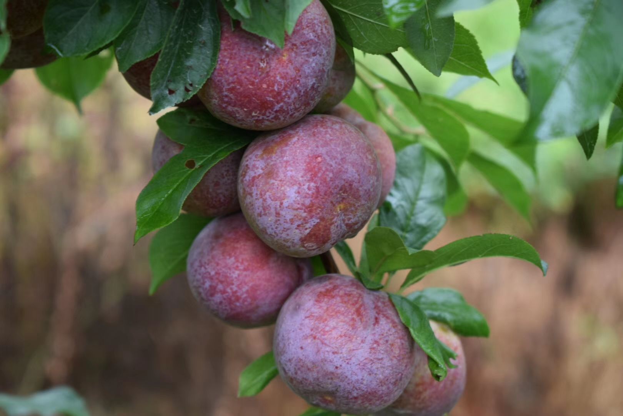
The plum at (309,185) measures 5 centimetres across.
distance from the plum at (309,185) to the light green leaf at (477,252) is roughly 7 centimetres
